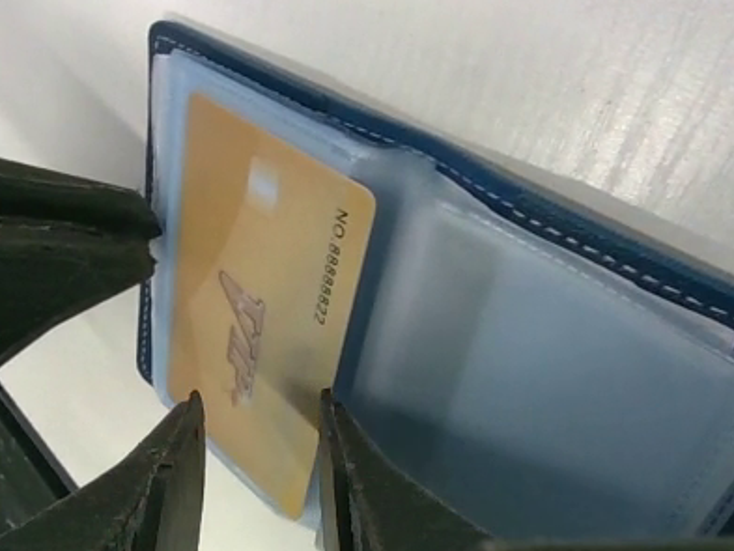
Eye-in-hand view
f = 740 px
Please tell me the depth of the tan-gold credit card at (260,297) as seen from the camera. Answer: 0.155 m.
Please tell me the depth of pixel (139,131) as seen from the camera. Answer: 0.189 m.
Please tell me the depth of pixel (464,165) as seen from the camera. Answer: 0.123 m.
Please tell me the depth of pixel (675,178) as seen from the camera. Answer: 0.105 m.
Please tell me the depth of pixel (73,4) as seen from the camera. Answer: 0.194 m.
